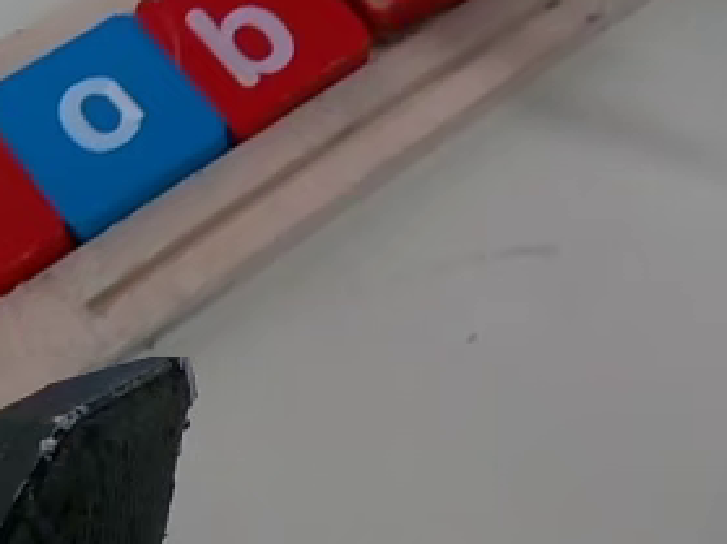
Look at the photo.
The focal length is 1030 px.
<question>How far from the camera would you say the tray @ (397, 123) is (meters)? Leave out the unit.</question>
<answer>0.180</answer>
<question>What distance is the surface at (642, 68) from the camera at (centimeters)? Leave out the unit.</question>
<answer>18.8</answer>
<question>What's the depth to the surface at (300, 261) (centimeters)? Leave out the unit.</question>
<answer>17.1</answer>
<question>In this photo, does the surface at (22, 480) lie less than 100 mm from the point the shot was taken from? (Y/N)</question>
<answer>Y.</answer>
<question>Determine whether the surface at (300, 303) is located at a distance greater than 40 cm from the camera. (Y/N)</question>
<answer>N.</answer>
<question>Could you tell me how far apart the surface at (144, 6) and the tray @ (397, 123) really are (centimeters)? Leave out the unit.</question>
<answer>4.6</answer>
